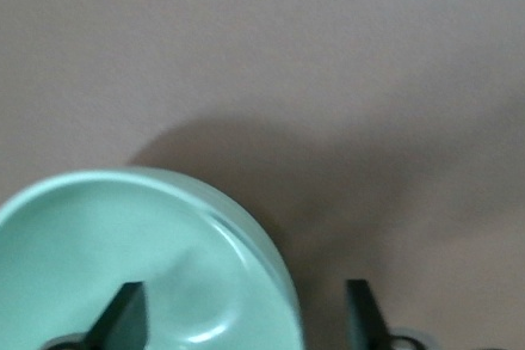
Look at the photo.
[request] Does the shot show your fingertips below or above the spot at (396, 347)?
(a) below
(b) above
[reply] b
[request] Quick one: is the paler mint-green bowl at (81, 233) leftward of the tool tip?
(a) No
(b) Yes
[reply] b
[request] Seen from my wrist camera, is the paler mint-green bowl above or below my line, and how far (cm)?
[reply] 1.3 centimeters up
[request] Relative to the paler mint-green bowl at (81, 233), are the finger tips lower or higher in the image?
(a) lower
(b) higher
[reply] a
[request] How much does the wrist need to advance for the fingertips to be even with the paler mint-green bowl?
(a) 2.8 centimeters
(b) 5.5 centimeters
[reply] a
